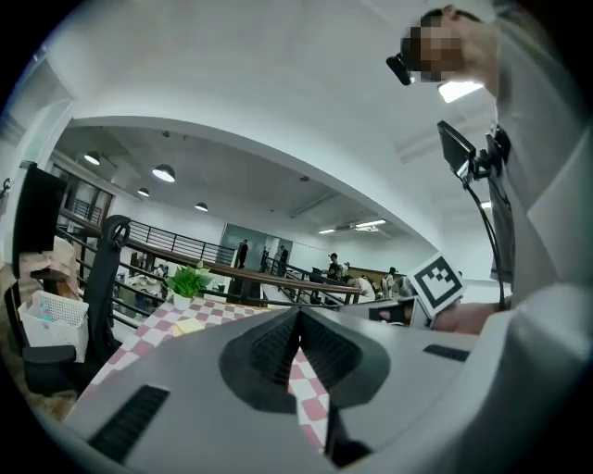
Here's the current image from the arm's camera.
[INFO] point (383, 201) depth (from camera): 69.4 inches.
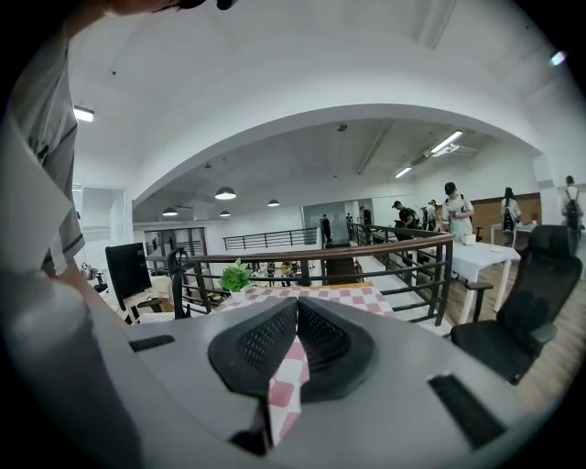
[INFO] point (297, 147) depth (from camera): 139.0 inches.
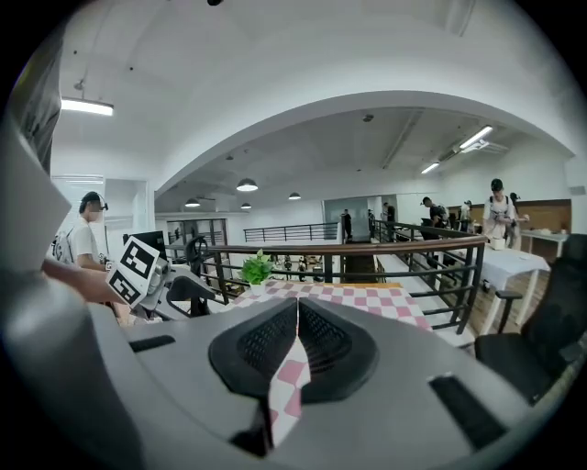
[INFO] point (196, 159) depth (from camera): 57.8 inches.
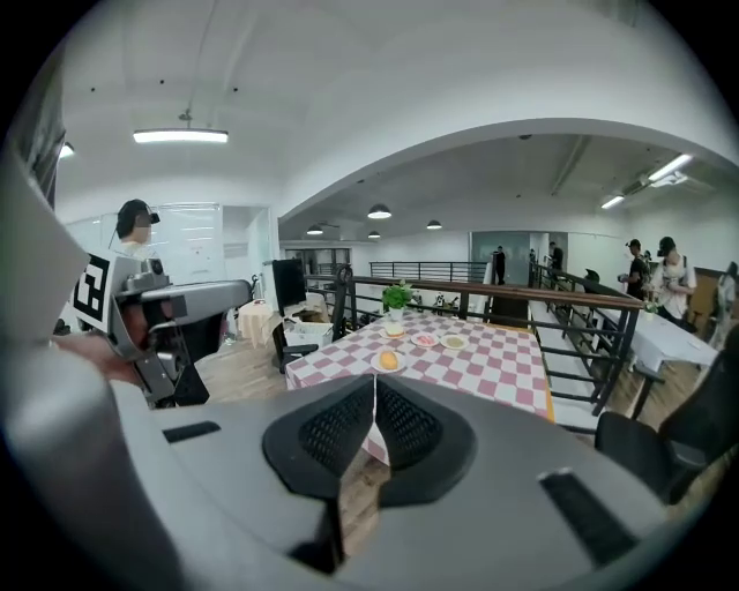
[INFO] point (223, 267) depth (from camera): 96.7 inches.
